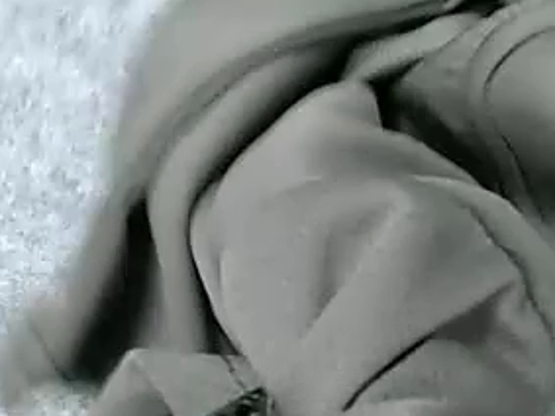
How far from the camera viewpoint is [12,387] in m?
0.258

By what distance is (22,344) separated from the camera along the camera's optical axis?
259 mm

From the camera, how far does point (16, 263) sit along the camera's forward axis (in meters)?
0.260

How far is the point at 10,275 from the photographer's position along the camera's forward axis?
0.855ft

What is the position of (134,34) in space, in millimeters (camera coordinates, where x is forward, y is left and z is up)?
(266, 41, 50)

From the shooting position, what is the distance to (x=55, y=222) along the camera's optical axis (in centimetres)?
26.0

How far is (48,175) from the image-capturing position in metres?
0.262

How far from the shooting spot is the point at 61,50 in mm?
266

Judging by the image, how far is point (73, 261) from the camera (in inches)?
10.19

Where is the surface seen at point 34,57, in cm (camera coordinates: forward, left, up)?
(26.7, 7.0, 4.3)

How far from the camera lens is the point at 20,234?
10.27 inches
